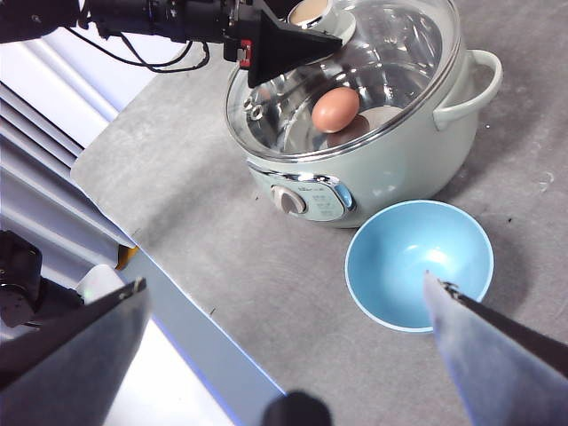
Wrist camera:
depth of the lid near 401,49 ... 43.3 centimeters.
the brown egg near 335,108 grip opening ... 5.9 centimeters.
straight-line distance the lid near 401,49 to the brown egg near 335,108 ... 9.4 centimeters.
